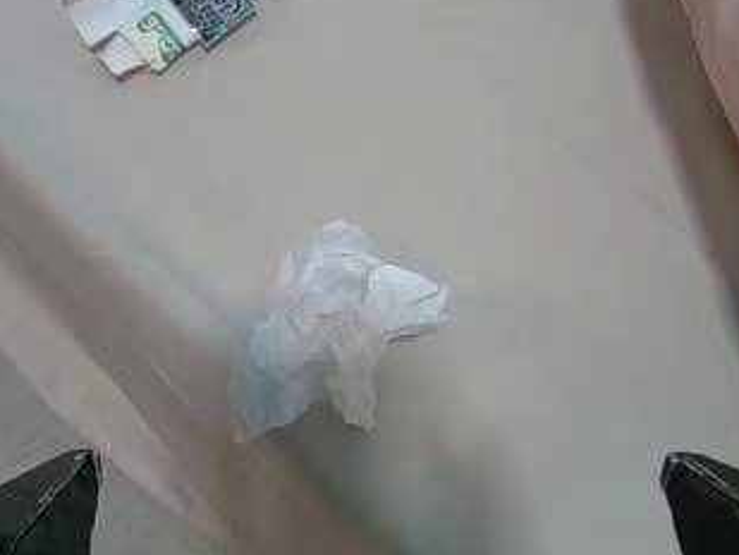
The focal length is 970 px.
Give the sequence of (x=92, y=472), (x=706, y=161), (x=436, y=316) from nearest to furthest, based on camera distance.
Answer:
1. (x=92, y=472)
2. (x=436, y=316)
3. (x=706, y=161)

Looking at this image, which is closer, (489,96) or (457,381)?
(457,381)

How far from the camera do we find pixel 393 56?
36.6cm

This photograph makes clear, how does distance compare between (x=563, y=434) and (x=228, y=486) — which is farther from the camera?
(x=228, y=486)

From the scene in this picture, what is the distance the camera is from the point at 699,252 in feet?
1.089

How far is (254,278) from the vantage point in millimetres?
331

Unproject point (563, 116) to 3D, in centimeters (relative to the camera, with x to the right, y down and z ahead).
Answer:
(6.7, -5.5, 35.3)

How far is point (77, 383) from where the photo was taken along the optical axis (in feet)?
1.623

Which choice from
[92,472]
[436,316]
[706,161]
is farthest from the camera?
[706,161]

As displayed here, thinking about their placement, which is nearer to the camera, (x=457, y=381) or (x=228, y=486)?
(x=457, y=381)

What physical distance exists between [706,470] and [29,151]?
309 mm

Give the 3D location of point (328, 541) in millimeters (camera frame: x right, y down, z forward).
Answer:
(-15, 93, 339)

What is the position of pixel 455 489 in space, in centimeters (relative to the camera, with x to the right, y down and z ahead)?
(2.6, 6.6, 30.2)

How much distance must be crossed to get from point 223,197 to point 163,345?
56 millimetres

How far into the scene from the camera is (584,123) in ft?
1.155

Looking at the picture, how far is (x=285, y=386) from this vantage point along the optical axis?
11.91 inches

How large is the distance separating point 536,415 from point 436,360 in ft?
0.117

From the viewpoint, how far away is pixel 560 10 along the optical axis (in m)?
0.371

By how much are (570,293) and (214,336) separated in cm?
11.8

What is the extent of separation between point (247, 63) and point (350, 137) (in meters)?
0.050

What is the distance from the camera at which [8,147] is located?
1.190ft

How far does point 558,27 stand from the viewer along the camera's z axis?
368mm

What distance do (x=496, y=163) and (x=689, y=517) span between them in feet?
0.814
